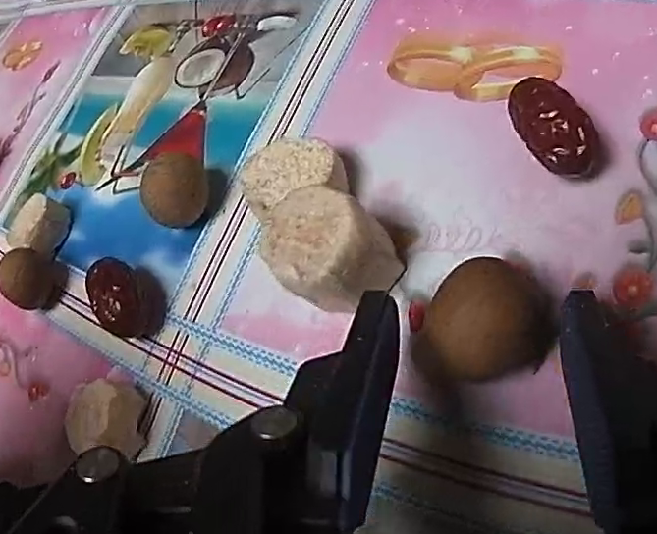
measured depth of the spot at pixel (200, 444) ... 15 cm
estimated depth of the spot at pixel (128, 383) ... 17 cm
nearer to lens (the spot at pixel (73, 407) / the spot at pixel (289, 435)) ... The spot at pixel (289, 435)
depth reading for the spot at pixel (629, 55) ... 14 cm
